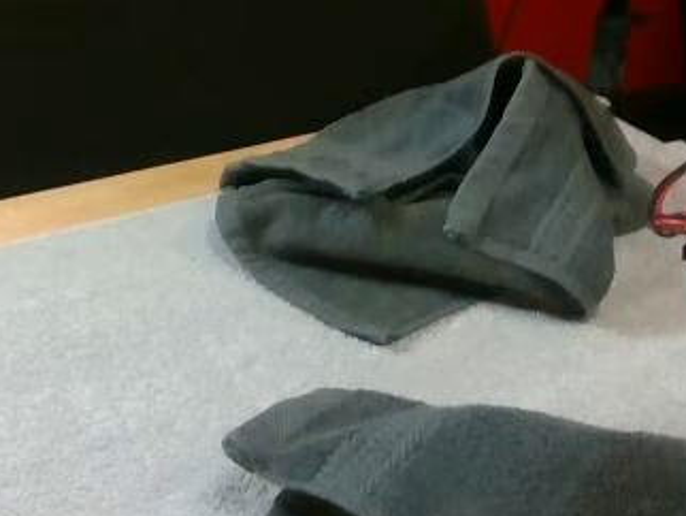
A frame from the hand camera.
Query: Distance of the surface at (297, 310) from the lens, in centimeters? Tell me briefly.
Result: The surface at (297, 310) lies at roughly 69.8 centimeters from the camera.
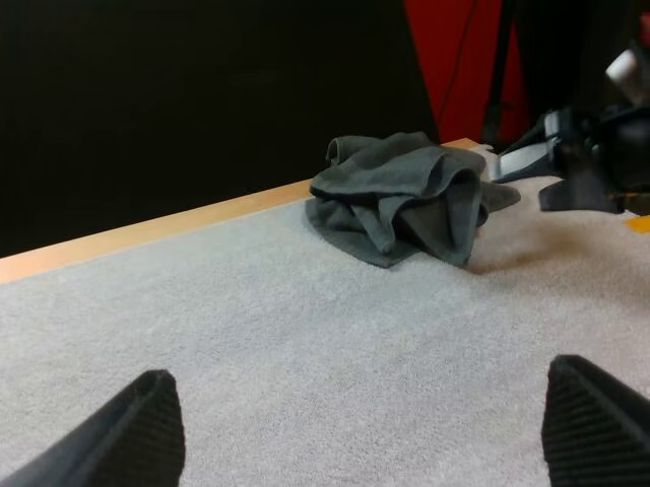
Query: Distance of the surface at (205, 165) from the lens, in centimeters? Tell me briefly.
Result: The surface at (205, 165) lies at roughly 119.4 centimeters from the camera.
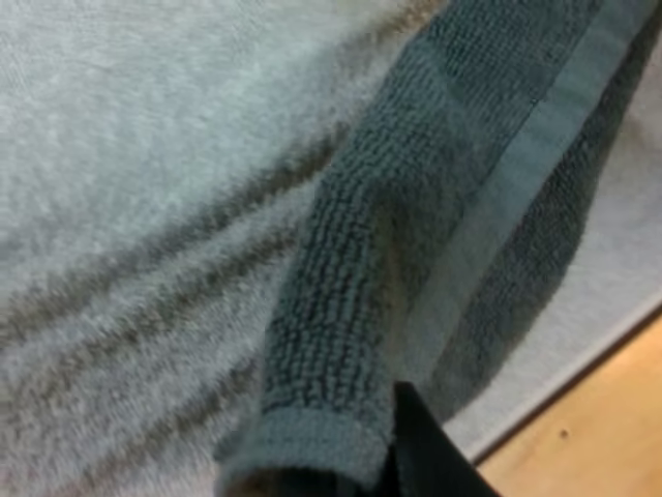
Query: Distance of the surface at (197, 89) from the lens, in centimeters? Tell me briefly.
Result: The surface at (197, 89) lies at roughly 30.2 centimeters from the camera.
